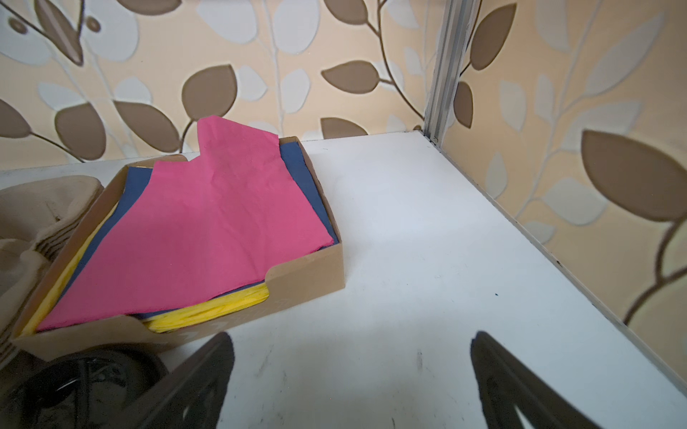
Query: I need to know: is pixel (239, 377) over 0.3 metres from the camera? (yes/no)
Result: no
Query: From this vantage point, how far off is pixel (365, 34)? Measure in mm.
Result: 412 millimetres
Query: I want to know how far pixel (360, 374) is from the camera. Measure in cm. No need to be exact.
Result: 17 centimetres
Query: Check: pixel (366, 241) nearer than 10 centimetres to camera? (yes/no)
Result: no
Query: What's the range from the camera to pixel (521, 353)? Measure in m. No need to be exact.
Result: 0.18 metres
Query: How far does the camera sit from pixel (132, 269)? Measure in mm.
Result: 186 millimetres
